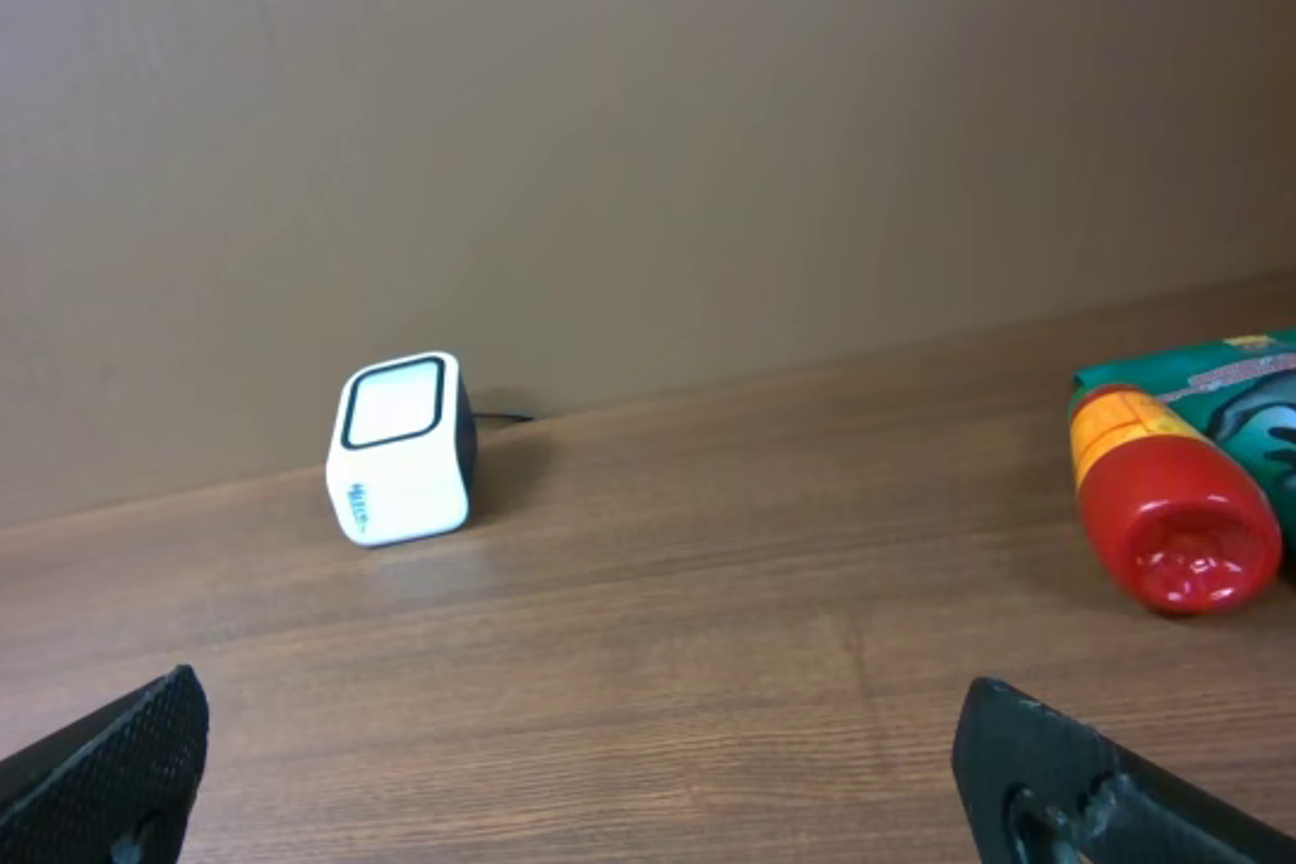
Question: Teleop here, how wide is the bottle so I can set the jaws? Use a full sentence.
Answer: From the image, the width of the bottle is estimated at 6.5 cm.

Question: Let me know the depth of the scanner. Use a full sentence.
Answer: The depth of the scanner is 50.2 cm.

